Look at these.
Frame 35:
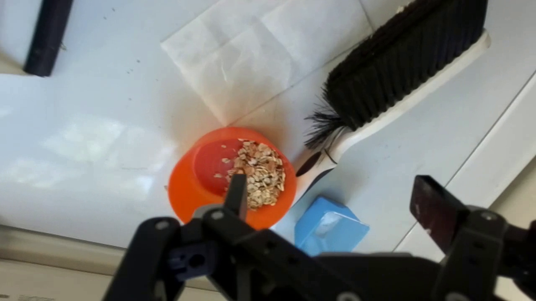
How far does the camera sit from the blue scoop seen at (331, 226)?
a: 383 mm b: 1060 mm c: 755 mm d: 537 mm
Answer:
a
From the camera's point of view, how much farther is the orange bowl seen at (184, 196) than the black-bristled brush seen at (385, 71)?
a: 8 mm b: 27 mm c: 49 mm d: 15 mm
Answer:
c
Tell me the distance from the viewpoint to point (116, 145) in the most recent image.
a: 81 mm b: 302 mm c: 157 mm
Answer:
b
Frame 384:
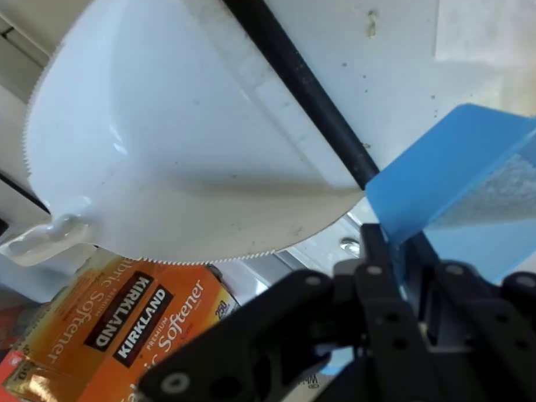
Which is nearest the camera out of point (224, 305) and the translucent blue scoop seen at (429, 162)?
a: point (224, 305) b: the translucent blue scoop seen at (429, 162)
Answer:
b
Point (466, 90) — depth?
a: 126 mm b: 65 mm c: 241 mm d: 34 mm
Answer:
c
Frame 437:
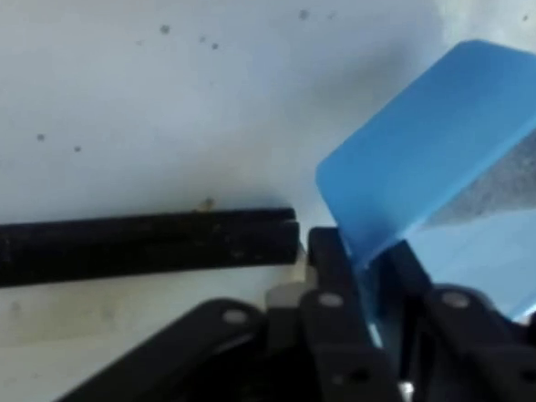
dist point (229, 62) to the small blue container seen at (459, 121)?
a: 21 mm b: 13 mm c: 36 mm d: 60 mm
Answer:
d
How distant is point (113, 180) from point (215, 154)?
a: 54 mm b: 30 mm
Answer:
b
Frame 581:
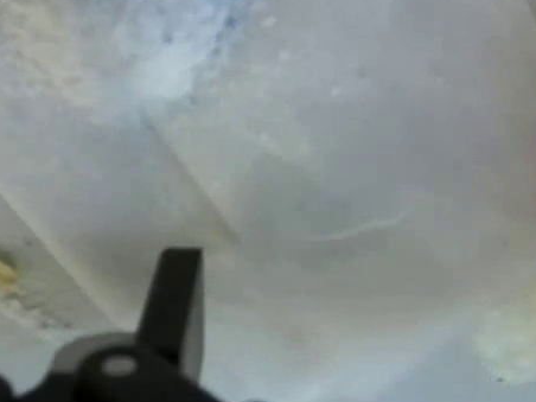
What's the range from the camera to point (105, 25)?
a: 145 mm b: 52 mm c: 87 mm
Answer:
a
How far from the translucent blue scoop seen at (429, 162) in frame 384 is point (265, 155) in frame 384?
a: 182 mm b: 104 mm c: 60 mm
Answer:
a
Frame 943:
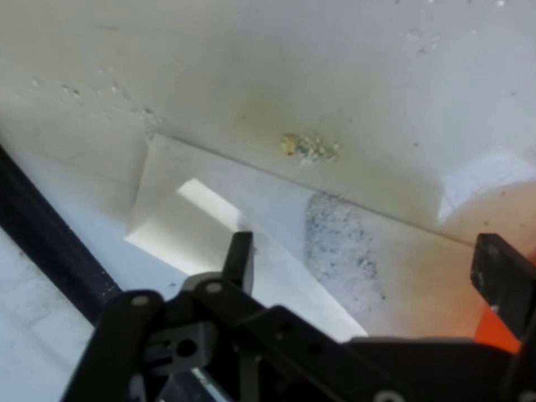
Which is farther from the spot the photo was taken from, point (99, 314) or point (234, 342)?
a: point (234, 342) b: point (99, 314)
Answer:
b
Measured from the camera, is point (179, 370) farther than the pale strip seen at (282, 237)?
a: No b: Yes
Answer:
a
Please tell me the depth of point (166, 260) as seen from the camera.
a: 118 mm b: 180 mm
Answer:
b
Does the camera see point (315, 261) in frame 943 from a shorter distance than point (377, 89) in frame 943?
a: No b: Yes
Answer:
a
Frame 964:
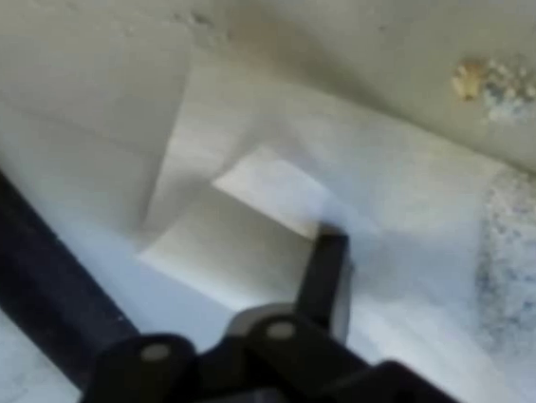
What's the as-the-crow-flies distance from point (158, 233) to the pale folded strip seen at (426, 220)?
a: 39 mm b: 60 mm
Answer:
b
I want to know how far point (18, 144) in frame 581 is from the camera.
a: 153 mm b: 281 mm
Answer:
a
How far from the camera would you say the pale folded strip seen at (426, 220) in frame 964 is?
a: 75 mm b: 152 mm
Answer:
b
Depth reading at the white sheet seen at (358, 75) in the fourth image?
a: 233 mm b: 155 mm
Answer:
b
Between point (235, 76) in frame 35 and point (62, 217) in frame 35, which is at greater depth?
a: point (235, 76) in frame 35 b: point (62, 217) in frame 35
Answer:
b
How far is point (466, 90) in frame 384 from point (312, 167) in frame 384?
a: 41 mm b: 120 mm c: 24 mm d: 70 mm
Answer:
b
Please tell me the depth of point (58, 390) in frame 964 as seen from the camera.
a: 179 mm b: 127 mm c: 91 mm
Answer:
a
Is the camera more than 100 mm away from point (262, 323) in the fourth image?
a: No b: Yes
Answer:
b
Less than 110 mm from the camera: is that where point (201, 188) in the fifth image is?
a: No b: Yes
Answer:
a
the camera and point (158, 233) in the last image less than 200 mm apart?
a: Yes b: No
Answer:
a
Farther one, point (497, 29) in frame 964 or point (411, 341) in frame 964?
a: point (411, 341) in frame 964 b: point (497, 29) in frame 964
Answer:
a
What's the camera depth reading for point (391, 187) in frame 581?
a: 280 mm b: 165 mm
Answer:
b
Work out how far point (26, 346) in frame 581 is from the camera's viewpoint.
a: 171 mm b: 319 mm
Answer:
a
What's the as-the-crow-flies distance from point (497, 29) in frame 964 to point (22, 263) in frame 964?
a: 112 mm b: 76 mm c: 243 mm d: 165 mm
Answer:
a
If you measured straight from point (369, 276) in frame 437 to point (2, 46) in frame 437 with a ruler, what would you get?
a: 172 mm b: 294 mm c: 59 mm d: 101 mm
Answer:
d
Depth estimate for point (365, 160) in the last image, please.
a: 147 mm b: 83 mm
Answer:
a
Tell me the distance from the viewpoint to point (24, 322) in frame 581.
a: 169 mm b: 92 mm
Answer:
a
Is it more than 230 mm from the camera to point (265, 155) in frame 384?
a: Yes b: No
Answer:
a
